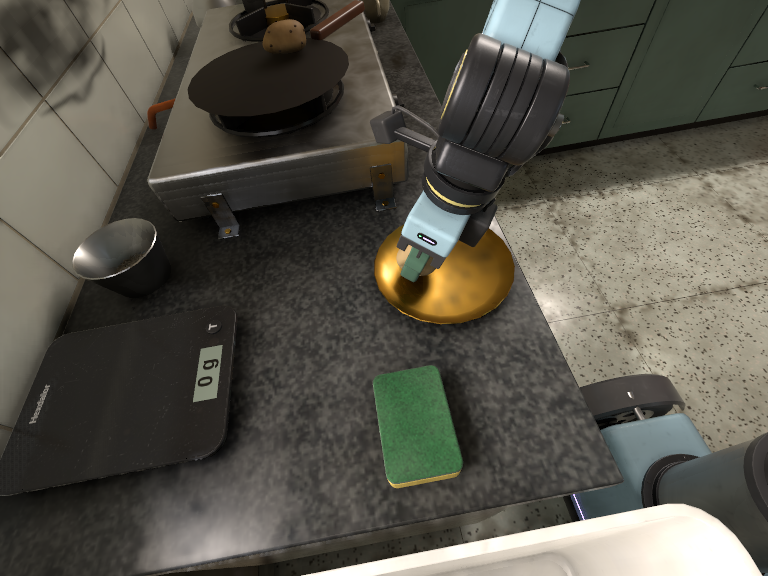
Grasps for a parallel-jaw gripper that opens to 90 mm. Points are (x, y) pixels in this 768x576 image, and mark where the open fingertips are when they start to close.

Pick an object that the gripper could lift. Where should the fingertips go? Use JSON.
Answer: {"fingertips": [[370, 435], [460, 418]]}

